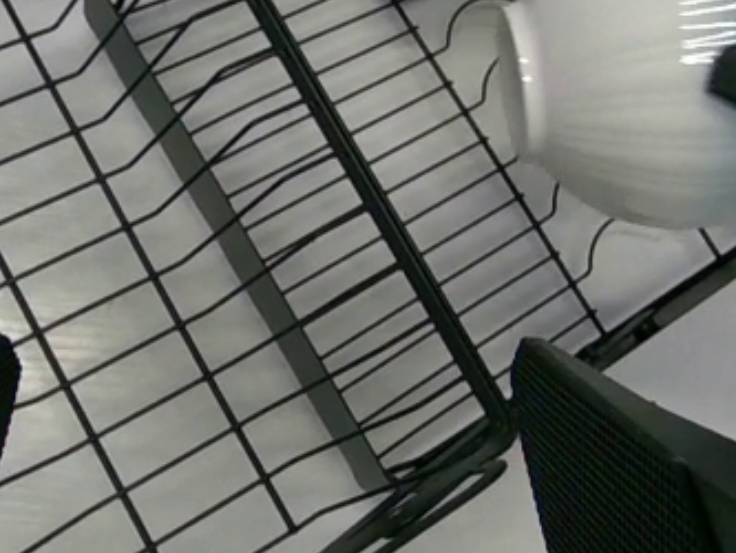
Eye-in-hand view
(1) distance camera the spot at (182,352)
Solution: 40.8 centimeters.
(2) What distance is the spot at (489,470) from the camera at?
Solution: 29.8 centimeters.
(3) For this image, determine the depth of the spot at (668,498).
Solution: 9.0 centimeters.
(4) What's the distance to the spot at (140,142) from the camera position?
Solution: 42.2 centimeters.
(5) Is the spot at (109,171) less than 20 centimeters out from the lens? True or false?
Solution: False.
